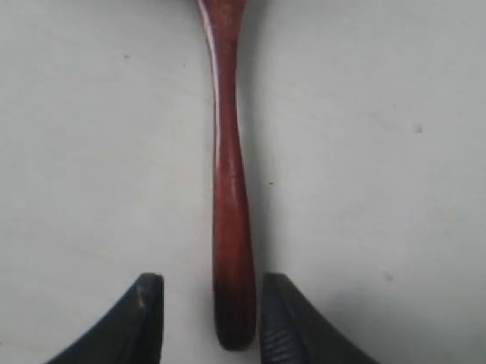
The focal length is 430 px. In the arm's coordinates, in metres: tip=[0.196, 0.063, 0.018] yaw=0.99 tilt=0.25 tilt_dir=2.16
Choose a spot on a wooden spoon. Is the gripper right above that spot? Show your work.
Wooden spoon: pixel (221, 15)
Spot straight below the gripper: (206, 273)
Error right in the picture ≈ 0.003 m
Error up in the picture ≈ 0.085 m
Picture right, in the arm's axes = (cos(yaw), sin(yaw)) = (cos(0.99), sin(0.99)) = (0.549, 0.836)
Picture up, in the arm's axes = (-sin(yaw), cos(yaw)) = (-0.836, 0.549)
Move = error right × picture right + error up × picture up = 0.003 × (0.549, 0.836) + 0.085 × (-0.836, 0.549) = (-0.069, 0.049) m
Target = tip + move = (0.196, 0.063) + (-0.069, 0.049) = (0.127, 0.112) m
Length of the move = √((-0.069)² + 0.049²) = 0.085 m
Lined up (within 0.02 m)? 0.085 ≥ 0.02, so no
